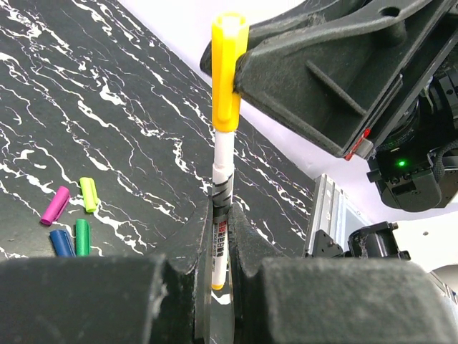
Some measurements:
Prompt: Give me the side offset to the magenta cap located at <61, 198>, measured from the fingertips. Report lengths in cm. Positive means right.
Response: -17.0

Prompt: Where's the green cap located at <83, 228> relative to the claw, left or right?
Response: left

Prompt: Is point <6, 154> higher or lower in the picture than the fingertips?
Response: Higher.

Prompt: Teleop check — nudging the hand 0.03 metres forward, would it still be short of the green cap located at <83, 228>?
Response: Yes.

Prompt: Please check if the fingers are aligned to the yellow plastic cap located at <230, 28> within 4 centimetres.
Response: No.

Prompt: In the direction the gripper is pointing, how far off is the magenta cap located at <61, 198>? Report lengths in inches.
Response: 3.4

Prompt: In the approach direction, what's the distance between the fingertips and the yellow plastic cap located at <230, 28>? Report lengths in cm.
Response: 1.0

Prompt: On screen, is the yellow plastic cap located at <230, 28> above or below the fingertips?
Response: Above.

